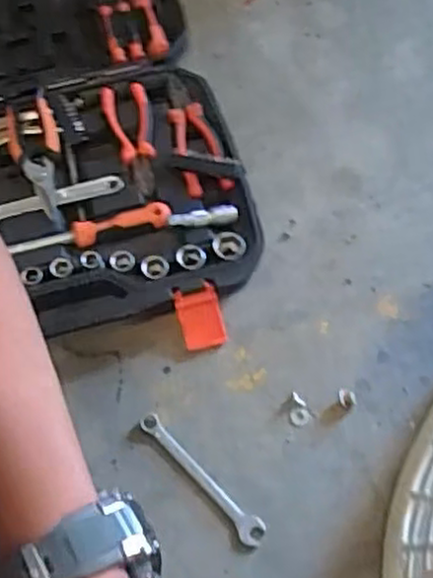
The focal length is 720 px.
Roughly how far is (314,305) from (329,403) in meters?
0.11

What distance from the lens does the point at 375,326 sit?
0.76 metres

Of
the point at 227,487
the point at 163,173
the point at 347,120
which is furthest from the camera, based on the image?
the point at 347,120

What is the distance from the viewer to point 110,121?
835 mm

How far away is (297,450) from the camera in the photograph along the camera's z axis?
2.302 ft

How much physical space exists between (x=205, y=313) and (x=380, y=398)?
19.3 centimetres

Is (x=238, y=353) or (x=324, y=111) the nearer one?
(x=238, y=353)

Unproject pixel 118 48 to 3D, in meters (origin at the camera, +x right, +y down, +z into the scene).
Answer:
(-0.125, -0.307, 0.891)

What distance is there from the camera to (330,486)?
0.69 meters

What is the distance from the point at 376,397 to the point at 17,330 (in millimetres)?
460

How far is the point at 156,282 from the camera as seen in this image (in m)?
0.74

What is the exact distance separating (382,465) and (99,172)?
0.43 meters

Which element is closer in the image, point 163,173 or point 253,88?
point 163,173

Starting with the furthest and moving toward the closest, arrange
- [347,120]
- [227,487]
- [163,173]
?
[347,120], [163,173], [227,487]

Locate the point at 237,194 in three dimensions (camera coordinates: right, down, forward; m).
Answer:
(0.022, -0.103, 0.776)

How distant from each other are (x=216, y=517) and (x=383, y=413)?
0.19 meters

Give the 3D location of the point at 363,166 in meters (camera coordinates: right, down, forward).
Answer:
(0.175, -0.146, 0.848)

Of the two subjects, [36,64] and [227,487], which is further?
[36,64]

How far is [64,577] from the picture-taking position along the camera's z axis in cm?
30.0

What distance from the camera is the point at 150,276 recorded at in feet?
2.44

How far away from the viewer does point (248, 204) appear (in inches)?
30.36

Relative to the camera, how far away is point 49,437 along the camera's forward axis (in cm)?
32.9

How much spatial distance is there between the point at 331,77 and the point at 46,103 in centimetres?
35.7
